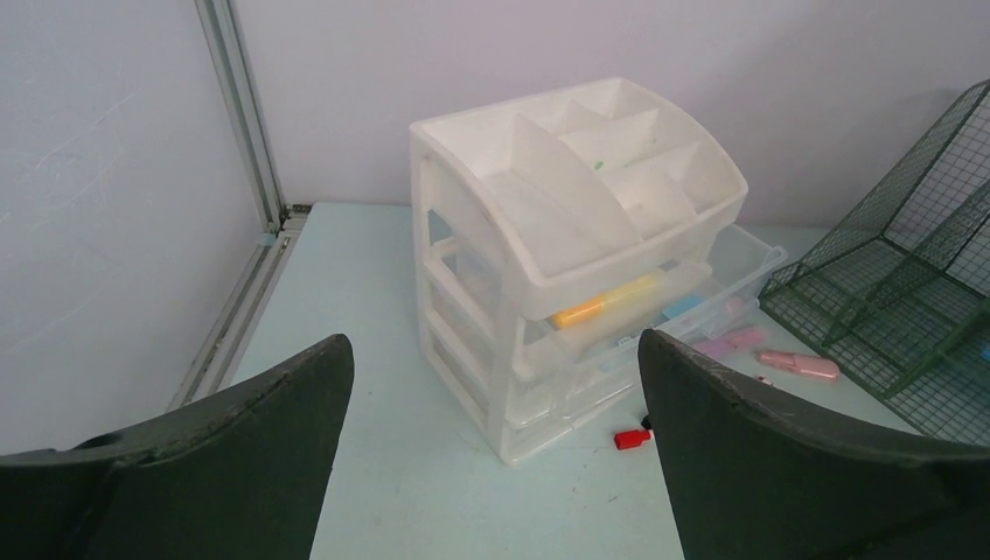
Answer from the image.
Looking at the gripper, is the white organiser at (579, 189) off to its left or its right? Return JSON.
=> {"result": "right"}
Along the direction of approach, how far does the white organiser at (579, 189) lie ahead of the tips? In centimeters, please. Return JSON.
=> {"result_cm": 22.1}
